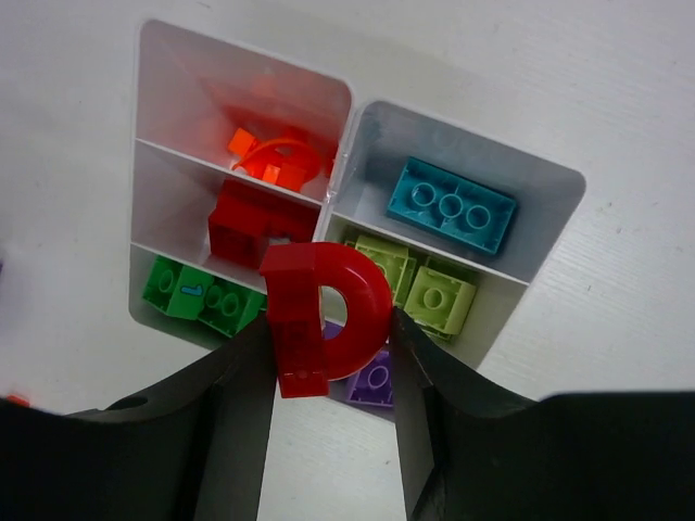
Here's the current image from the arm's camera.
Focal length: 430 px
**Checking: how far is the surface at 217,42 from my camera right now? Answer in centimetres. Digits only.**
17.2

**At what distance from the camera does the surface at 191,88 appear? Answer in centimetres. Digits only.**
22.2

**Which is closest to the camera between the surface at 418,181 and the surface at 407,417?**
surface at 407,417

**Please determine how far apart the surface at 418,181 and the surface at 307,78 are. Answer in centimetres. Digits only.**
9.1

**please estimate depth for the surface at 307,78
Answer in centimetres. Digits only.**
17.5

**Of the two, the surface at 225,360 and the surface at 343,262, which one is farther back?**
surface at 343,262

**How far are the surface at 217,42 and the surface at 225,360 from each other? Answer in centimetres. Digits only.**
13.6

